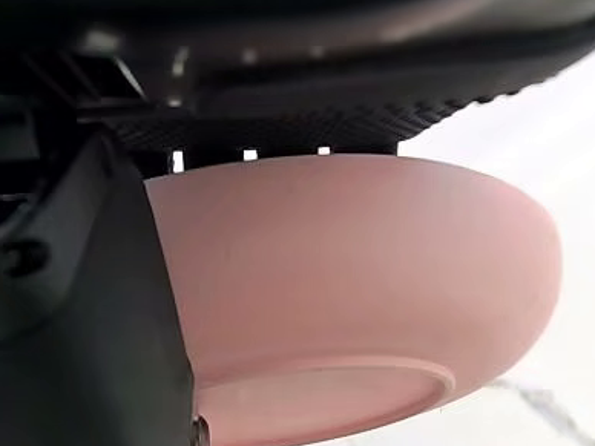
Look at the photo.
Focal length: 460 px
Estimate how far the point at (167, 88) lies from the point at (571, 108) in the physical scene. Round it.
About 0.49 m.
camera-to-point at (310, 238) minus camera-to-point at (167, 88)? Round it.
About 0.03 m.
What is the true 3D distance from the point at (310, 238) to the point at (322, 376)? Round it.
About 0.06 m.
